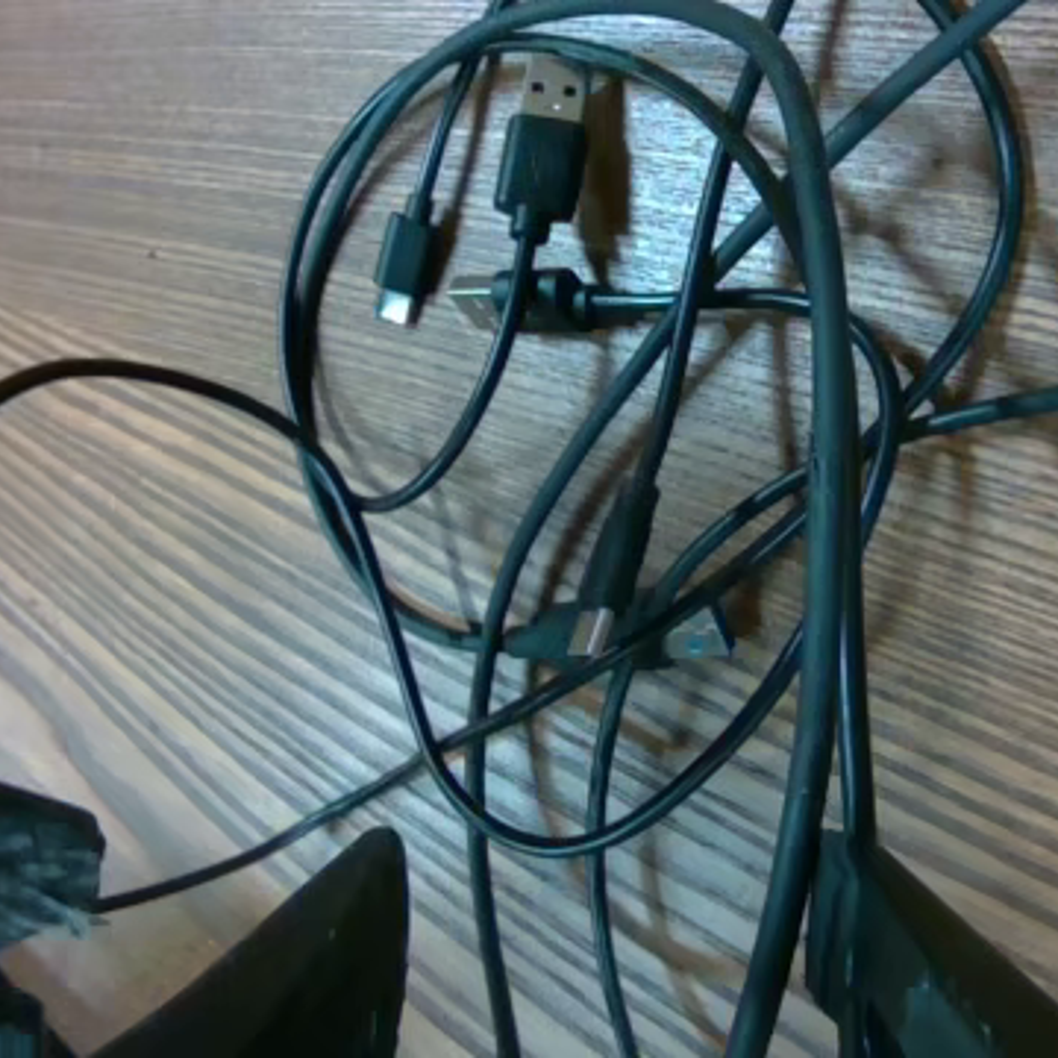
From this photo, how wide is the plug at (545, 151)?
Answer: 1.4cm
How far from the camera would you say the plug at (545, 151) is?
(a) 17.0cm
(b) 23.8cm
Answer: (a) 17.0cm
